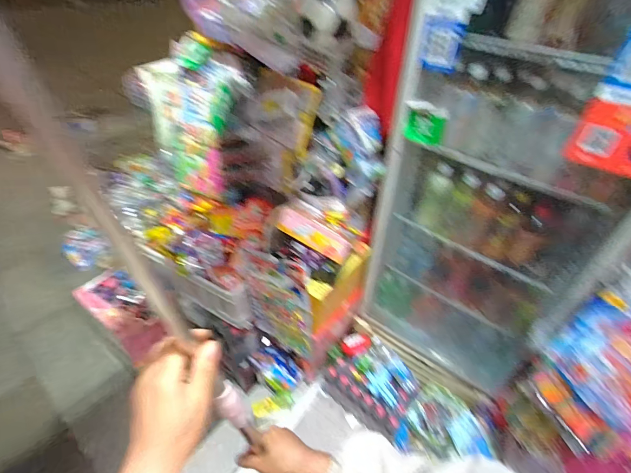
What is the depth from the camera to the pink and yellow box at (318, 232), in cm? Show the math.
Edges: (279, 214), (348, 254)
Actual size across the view ≈ 25.2 cm
Apparent size = √((348 - 279)² + (254 - 214)²) = 80 px
Focal length ≈ 340 px
Distance = focal length · actual size / apparent size = 340 · 25.2 / 80 = 107.1 cm
